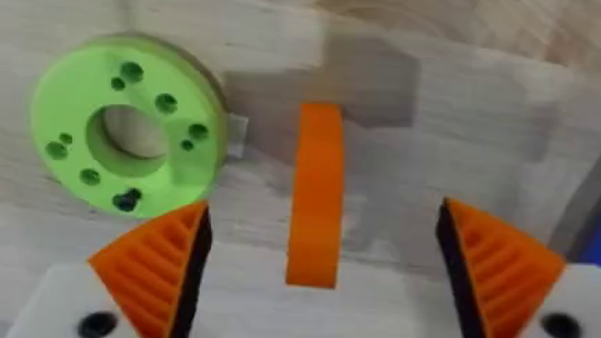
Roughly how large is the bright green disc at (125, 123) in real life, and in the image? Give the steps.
Real size ≈ 8.6 cm
Edges: (40, 81), (217, 169)
Apparent size = √((217 - 40)² + (169 - 81)²) = 198 px
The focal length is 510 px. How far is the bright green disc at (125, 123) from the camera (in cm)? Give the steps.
Depth = focal length · real size / apparent size = 510 · 8.6 / 198 = 22.2 cm
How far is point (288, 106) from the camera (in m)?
0.250
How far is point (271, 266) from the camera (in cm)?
30.3
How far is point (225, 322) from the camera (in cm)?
32.7
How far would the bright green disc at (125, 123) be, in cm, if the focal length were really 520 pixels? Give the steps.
Depth = focal length · real size / apparent size = 520 · 8.6 / 198 = 22.6 cm
